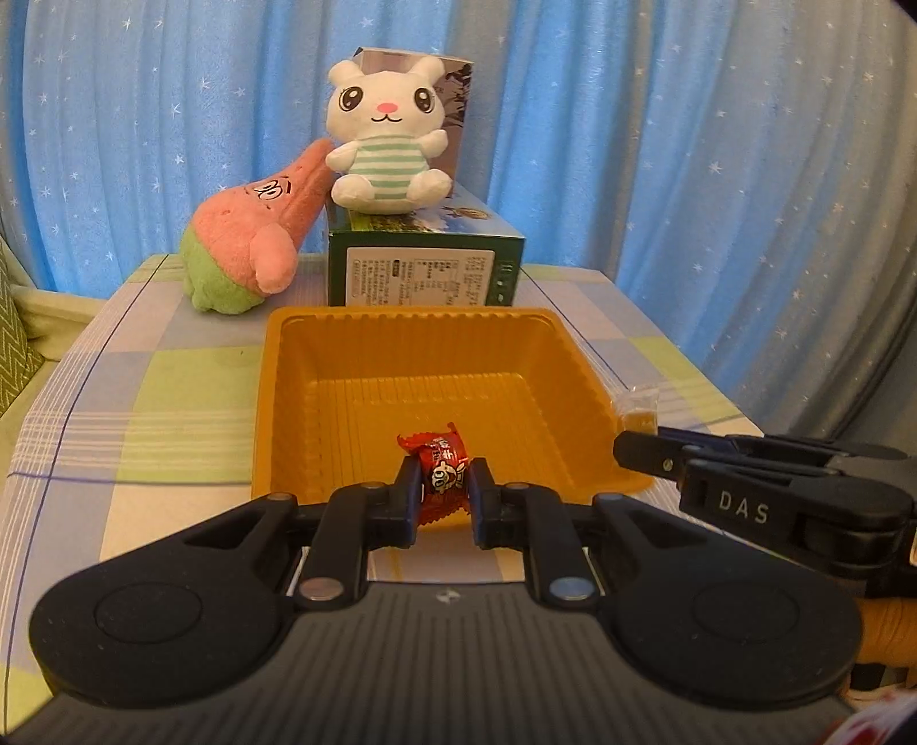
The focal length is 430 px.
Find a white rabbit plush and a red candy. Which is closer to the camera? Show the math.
White rabbit plush: at (387, 117), depth ≈ 37.1 cm
Red candy: at (444, 459), depth ≈ 15.1 cm
Compare the depths: 15.1 < 37.1
Closer: red candy
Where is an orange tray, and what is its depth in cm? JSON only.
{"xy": [348, 381], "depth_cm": 39.9}
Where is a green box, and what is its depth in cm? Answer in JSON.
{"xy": [453, 252], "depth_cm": 42.9}
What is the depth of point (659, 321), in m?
0.872
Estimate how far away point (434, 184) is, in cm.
39.3
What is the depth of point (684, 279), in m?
0.794
